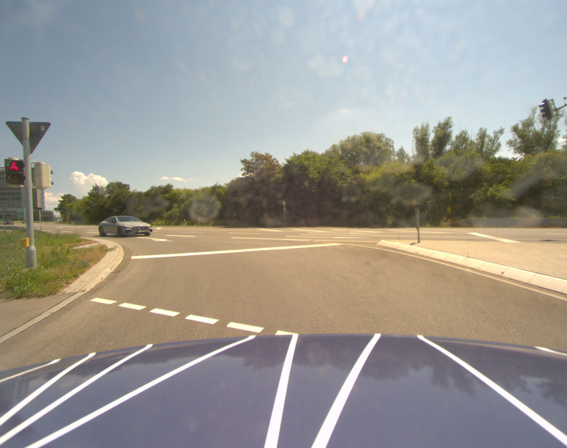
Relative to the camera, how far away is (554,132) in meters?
26.7

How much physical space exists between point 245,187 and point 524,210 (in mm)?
30389

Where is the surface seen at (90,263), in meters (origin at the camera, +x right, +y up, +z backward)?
(-5.76, -1.15, -7.65)

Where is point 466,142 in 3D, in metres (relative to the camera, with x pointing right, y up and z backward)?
(24.69, 11.02, -30.98)

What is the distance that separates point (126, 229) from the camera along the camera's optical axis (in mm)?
16212

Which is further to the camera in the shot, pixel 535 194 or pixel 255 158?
pixel 255 158

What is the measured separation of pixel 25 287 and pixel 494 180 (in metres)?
33.8

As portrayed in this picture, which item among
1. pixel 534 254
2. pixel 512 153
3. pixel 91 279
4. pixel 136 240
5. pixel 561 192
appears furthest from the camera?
pixel 512 153

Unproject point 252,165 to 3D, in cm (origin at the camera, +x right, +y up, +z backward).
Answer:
(-419, 812, -3349)

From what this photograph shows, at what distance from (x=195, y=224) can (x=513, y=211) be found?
41.0 m

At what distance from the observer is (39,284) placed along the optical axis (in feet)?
18.5

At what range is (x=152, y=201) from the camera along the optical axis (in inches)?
1968

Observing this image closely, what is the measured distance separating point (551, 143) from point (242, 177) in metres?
39.7

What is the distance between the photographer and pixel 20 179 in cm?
559

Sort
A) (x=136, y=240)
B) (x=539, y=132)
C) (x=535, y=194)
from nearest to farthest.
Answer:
(x=136, y=240)
(x=535, y=194)
(x=539, y=132)

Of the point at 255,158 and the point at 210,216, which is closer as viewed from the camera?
the point at 255,158

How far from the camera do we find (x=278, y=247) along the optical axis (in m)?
10.5

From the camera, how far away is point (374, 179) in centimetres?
2605

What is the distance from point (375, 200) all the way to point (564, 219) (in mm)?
15973

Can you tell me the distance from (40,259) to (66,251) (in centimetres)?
82

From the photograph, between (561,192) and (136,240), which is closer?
(136,240)

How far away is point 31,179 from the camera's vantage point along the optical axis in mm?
5815

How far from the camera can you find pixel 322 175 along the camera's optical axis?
3040 cm
